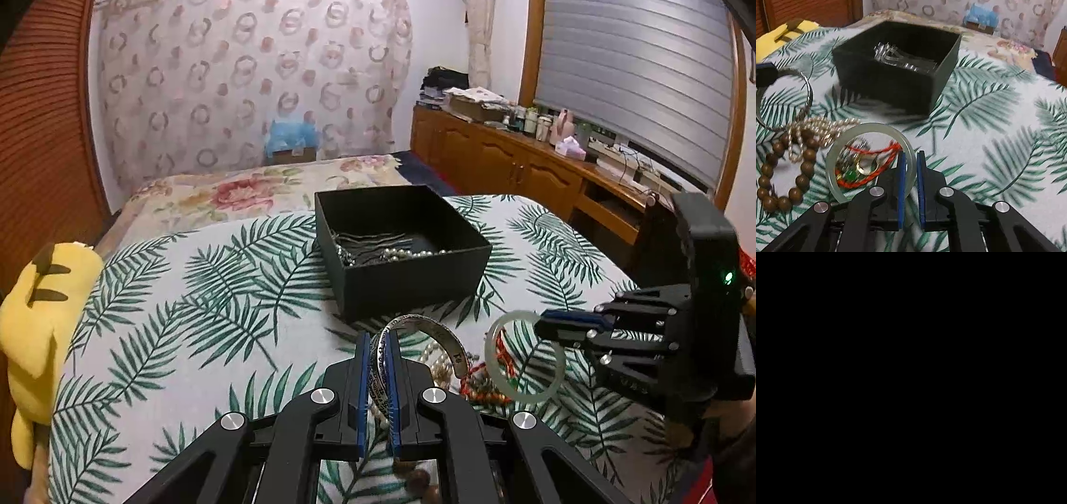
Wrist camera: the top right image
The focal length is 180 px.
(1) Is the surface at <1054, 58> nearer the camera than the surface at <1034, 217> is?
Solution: No
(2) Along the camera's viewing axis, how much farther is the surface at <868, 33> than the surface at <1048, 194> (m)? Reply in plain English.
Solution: Compared with the surface at <1048, 194>, the surface at <868, 33> is farther from the lens by 0.095 meters.
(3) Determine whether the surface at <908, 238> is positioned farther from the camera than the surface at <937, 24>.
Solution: No
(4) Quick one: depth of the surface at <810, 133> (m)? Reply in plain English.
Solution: From the lens, the surface at <810, 133> is about 0.159 meters away.
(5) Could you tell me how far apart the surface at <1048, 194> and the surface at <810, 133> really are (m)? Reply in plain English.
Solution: Measured point to point, the surface at <1048, 194> and the surface at <810, 133> are 0.248 meters apart.
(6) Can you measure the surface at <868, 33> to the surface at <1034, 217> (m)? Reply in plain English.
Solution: From the surface at <868, 33> to the surface at <1034, 217> it is 0.300 meters.
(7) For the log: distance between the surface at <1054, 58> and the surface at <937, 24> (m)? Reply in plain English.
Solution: From the surface at <1054, 58> to the surface at <937, 24> it is 1.517 meters.
